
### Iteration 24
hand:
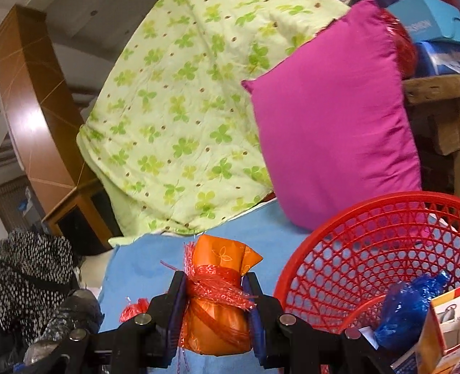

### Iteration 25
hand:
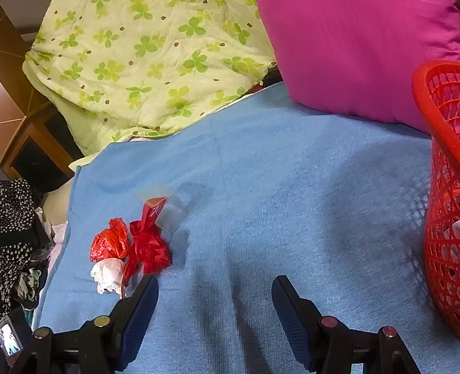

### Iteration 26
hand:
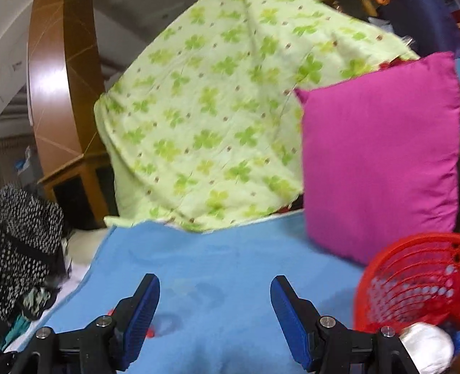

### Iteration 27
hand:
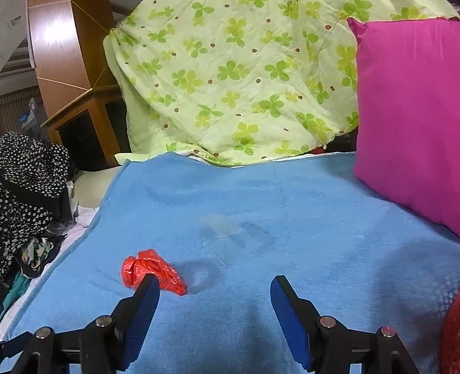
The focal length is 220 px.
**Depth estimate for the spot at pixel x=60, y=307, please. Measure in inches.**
10.5

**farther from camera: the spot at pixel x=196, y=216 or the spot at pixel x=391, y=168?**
spot at pixel x=196, y=216

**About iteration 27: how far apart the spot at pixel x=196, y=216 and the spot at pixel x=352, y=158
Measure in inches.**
18.5

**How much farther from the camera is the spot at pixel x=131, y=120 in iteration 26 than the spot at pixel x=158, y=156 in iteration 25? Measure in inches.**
19.9

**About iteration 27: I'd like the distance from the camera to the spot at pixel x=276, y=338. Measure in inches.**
7.2

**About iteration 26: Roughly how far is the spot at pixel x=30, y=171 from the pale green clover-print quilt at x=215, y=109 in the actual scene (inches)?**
166.6

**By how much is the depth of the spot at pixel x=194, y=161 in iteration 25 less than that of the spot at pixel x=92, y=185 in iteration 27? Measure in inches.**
12.3

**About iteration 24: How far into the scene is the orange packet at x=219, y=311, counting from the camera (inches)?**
3.6

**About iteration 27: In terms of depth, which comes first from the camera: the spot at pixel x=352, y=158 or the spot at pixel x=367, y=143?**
spot at pixel x=367, y=143

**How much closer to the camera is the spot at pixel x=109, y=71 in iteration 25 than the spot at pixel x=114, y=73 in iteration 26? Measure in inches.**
108.4

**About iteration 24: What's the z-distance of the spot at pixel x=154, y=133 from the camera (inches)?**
42.0

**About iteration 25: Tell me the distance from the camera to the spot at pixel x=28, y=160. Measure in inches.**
29.8

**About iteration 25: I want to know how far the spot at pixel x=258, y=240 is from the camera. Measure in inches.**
9.1

